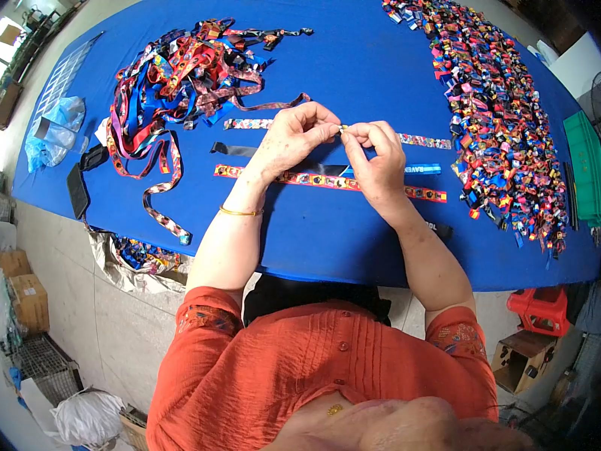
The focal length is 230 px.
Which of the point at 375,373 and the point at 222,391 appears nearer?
the point at 222,391

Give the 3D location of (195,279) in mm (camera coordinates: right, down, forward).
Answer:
(-169, 89, 341)

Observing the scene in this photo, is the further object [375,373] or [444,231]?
[444,231]

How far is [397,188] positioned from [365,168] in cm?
5.3

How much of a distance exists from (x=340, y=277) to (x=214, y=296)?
222 mm

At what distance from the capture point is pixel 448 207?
382mm

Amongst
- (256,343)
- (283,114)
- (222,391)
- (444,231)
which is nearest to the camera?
(222,391)

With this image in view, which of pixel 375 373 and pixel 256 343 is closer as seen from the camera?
pixel 375 373

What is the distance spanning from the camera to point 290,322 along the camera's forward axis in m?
0.288

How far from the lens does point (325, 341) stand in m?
0.271

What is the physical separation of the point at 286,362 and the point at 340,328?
0.329ft

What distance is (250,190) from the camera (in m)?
0.312

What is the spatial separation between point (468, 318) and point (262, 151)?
15.82 inches

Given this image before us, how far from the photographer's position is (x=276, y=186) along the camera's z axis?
1.298ft

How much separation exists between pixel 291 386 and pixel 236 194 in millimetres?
261

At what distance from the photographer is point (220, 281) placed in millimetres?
338

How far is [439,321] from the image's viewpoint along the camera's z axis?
303 mm

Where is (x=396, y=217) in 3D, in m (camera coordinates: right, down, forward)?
(0.139, -0.010, 0.314)

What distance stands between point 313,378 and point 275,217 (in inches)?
10.26

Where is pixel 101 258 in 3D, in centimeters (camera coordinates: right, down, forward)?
(-88.1, 15.8, 73.9)

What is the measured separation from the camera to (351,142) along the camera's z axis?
307mm

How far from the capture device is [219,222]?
0.330m

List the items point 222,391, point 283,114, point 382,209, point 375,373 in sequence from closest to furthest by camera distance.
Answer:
point 222,391
point 375,373
point 283,114
point 382,209
